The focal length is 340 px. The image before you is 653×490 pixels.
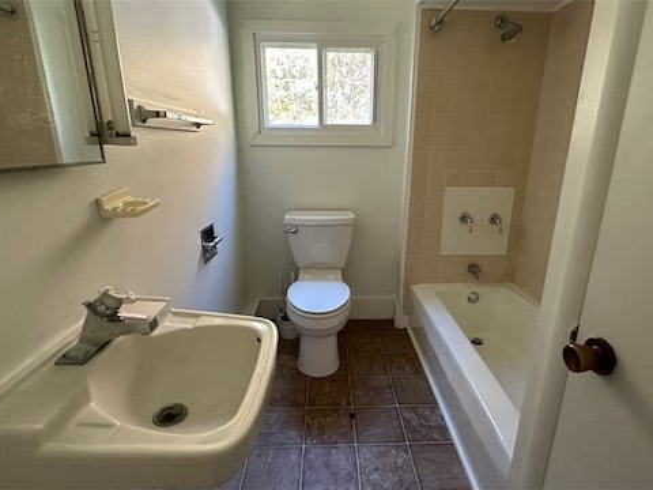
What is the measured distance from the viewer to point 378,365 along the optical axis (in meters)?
2.02

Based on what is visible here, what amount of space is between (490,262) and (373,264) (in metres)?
0.79

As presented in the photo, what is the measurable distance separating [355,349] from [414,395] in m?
0.51

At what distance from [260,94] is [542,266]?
1.98 meters

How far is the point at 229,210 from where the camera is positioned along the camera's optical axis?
2050mm

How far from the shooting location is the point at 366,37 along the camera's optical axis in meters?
2.06

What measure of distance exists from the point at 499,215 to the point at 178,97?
186cm

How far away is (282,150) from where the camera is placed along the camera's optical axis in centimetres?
224

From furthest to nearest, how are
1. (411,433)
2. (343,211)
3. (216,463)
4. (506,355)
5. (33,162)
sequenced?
(343,211), (506,355), (411,433), (33,162), (216,463)

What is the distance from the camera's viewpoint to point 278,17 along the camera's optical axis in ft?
6.70

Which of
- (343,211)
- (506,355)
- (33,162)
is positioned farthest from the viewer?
(343,211)

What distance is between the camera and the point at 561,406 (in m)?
0.73

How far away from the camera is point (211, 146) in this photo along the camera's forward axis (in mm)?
1744

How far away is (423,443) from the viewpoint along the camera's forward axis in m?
1.49

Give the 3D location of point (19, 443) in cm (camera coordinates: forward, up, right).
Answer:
(59, -32, -49)

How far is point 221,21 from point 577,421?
2274 millimetres

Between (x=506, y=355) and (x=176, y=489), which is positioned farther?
(x=506, y=355)

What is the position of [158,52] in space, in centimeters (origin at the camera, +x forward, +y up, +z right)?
(121, 66, -57)

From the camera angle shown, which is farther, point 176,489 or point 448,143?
point 448,143

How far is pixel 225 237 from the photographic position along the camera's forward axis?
77.7 inches

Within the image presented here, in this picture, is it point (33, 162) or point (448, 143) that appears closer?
point (33, 162)

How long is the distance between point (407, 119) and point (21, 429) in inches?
83.6

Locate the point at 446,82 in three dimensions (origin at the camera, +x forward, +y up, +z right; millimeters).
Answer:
(1912, 930, 694)
